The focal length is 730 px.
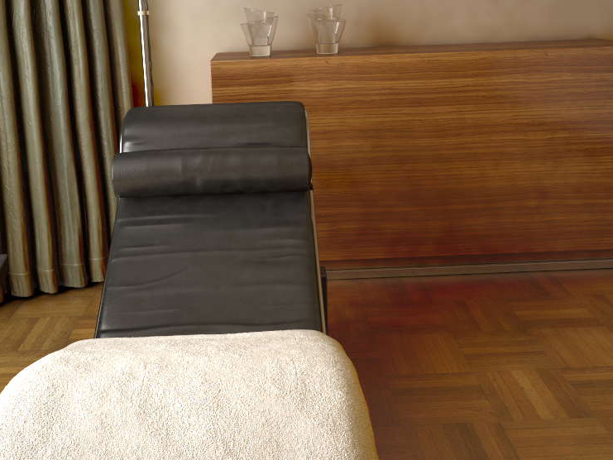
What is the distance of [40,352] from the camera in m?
2.46

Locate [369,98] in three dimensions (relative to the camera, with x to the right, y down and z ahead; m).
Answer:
(0.24, -0.50, 2.77)

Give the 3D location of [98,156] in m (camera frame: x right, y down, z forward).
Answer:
(-0.84, -0.29, 2.92)

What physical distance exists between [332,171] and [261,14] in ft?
2.20

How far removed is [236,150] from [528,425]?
3.52 feet

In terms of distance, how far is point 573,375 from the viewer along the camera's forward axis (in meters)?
2.27

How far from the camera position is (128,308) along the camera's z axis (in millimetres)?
1884

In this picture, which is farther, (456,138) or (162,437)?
(456,138)

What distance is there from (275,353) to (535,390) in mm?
1123

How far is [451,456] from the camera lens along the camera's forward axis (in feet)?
6.27

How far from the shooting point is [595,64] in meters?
2.77

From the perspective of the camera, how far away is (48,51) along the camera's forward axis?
105 inches

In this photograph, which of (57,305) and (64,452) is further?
(57,305)

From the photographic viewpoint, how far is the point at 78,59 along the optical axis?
2.73 m

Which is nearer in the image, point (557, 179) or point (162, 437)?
point (162, 437)

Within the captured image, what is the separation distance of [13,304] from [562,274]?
2.16m

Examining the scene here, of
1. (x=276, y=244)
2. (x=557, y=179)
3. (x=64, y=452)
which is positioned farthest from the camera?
(x=557, y=179)

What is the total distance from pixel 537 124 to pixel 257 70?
1.10 m

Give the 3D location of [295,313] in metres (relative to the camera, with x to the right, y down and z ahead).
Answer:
(-0.03, 0.21, 1.88)

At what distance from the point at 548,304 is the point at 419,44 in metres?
1.21

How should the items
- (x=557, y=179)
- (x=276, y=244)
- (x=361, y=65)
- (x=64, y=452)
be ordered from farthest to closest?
(x=557, y=179), (x=361, y=65), (x=276, y=244), (x=64, y=452)

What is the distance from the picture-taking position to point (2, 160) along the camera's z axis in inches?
105

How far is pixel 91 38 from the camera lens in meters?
2.76
